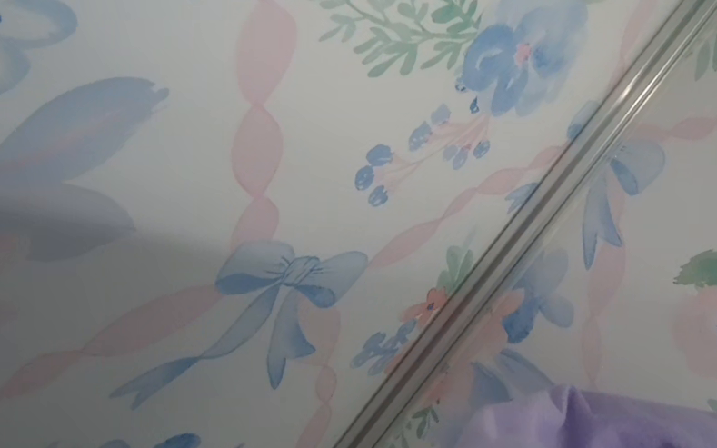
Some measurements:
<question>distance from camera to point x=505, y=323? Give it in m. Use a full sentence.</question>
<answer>Point x=505, y=323 sits 0.707 metres from the camera.</answer>
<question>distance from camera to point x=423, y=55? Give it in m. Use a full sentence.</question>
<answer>Point x=423, y=55 sits 0.474 metres from the camera.</answer>
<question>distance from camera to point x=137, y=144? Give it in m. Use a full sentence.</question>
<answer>Point x=137, y=144 sits 0.407 metres from the camera.</answer>
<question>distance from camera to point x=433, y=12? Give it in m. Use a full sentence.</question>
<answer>Point x=433, y=12 sits 0.451 metres from the camera.</answer>
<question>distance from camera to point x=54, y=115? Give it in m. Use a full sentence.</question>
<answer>Point x=54, y=115 sits 0.372 metres from the camera.</answer>
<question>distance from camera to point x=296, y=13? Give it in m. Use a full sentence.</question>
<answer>Point x=296, y=13 sits 0.400 metres from the camera.</answer>
